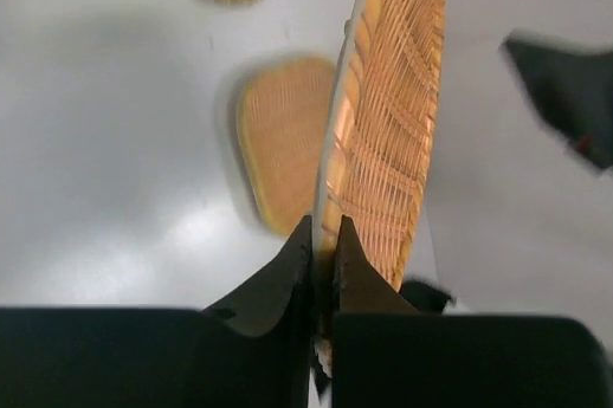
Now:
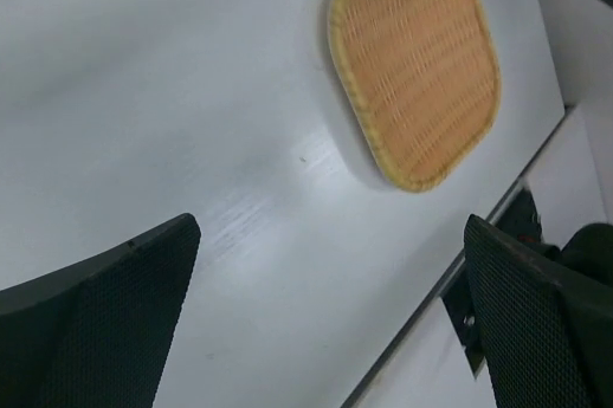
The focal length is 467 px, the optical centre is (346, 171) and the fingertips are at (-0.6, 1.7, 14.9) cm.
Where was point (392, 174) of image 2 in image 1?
[269, 221]
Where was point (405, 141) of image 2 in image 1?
[282, 200]
